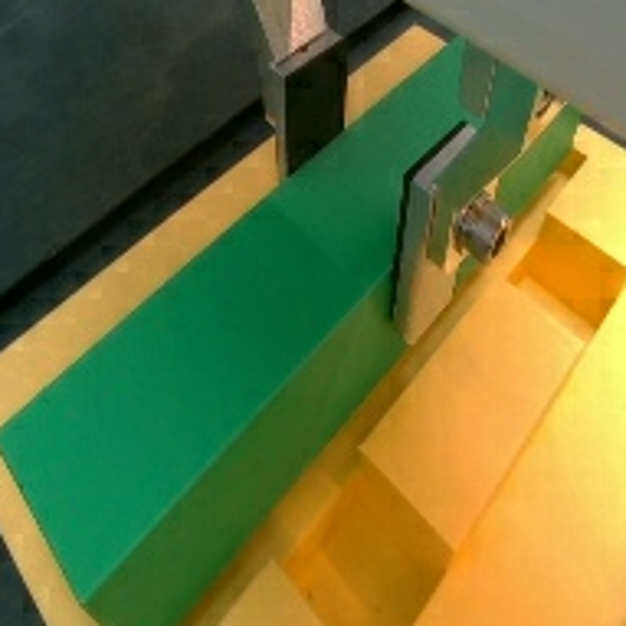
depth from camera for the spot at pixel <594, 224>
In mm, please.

Around 183 millimetres.

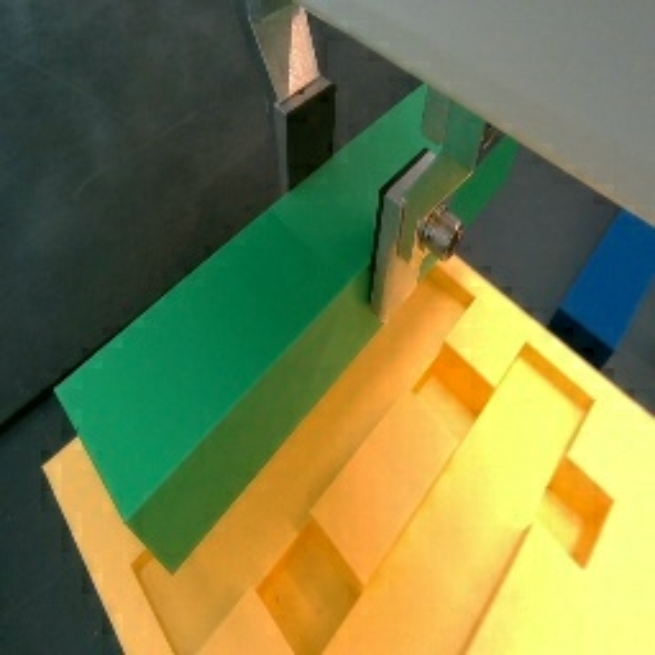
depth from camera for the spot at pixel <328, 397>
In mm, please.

Around 218 millimetres.

